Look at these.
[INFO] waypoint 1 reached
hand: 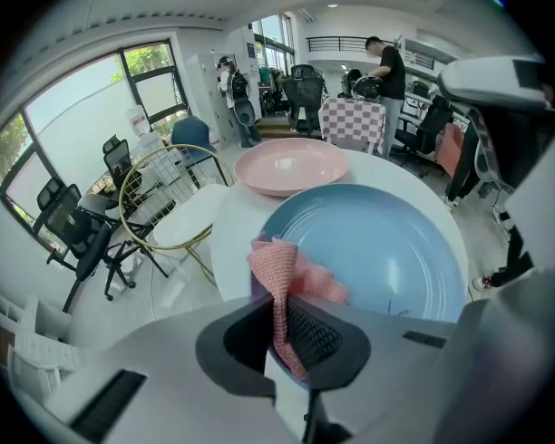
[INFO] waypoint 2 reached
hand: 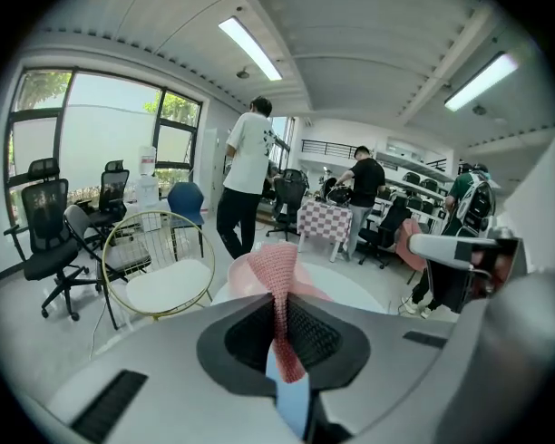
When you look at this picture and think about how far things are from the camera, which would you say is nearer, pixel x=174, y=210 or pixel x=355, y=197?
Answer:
Pixel x=174, y=210 sits closer.
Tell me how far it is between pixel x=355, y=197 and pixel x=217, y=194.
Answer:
250.4 centimeters
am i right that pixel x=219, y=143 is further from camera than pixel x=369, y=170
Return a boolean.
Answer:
True
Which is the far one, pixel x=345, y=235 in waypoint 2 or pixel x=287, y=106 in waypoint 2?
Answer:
It's pixel x=287, y=106 in waypoint 2.
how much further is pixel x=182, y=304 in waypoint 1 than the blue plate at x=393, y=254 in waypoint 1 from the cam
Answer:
by 61.3 centimeters
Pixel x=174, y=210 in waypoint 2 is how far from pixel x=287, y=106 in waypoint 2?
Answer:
Roughly 308.1 centimeters.
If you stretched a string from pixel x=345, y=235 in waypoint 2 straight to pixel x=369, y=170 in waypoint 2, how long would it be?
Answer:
About 87.6 centimeters apart.
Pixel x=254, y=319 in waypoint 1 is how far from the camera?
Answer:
That's 6.9 centimeters.
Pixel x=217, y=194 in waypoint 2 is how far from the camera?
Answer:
Pixel x=217, y=194 in waypoint 2 sits about 269.0 centimeters away.
